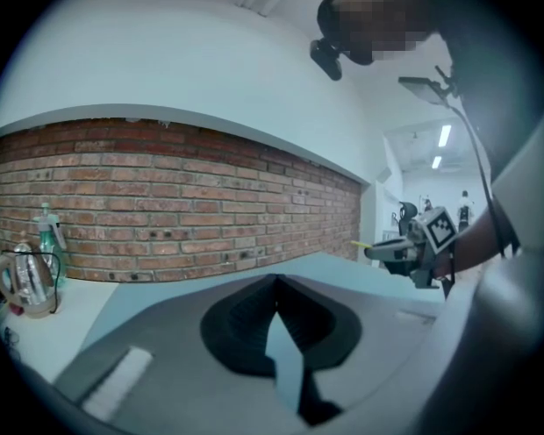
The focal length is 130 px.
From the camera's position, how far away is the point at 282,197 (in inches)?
29.22

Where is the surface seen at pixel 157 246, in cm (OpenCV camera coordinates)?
(-44.4, 11.4, 41.8)

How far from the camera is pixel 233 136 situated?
55.7 centimetres

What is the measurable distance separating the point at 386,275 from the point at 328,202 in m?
0.665

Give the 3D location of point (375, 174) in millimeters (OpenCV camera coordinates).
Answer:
(1201, -484, 1259)

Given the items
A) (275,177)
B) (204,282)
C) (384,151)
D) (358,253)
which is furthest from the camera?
(358,253)

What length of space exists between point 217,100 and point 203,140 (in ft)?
0.587

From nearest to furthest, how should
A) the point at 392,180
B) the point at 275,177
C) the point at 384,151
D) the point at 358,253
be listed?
the point at 275,177 < the point at 384,151 < the point at 358,253 < the point at 392,180

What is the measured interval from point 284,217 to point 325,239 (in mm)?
476

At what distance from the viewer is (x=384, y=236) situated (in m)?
1.891

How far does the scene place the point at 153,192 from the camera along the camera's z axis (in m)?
0.399

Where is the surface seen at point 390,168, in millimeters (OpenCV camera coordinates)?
(1365, -554, 1176)

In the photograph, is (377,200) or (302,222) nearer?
(302,222)

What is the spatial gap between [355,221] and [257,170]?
4.230 ft

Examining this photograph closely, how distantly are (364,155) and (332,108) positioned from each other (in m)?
0.658

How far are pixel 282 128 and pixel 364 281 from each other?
31.69 inches

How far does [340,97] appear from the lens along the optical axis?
87.8cm

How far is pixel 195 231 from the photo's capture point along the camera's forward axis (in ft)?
1.643

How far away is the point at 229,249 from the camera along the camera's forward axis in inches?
23.11

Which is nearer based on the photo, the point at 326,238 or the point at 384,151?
the point at 326,238

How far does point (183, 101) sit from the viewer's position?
311 mm

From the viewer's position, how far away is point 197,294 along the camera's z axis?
0.072 m

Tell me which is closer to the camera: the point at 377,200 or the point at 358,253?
the point at 377,200
